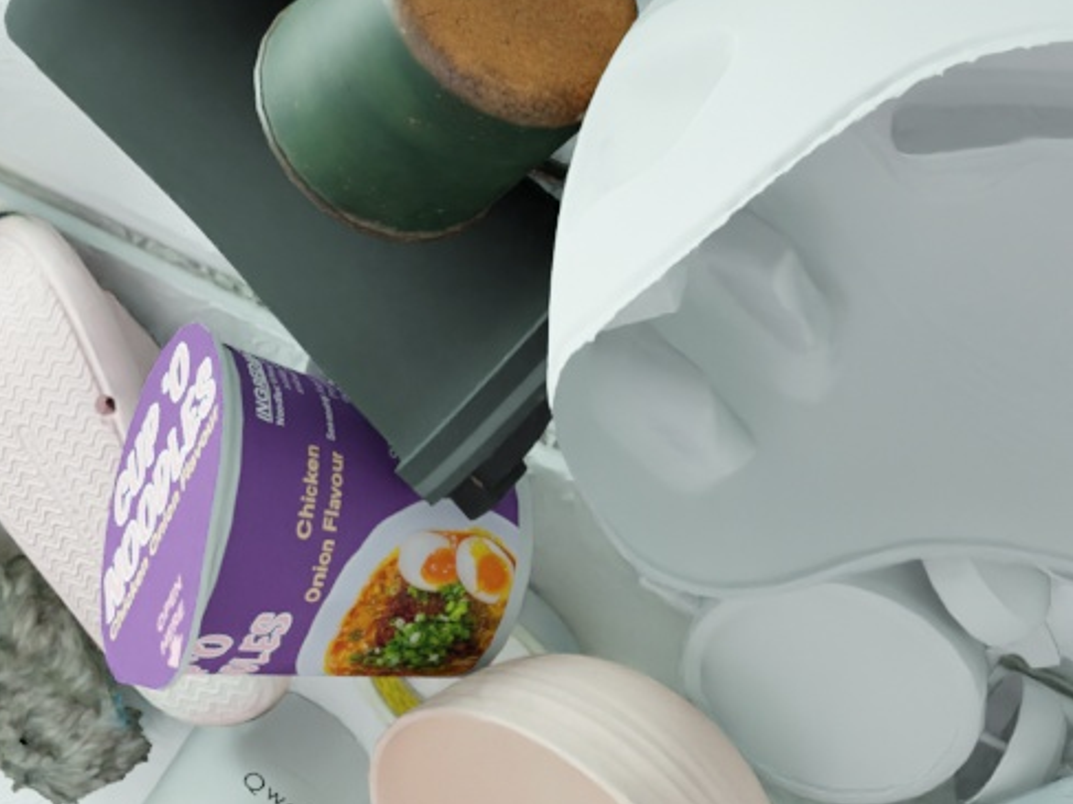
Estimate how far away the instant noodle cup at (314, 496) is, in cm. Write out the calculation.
Edge pixels: (103, 528), (524, 528)
Real size ~ 14.4 cm
Apparent size = 524 - 103 = 421 px
Focal length ~ 2020 px
Distance from the camera = focal length * real size / apparent size = 2020 * 14.4 / 421 = 69.1 cm
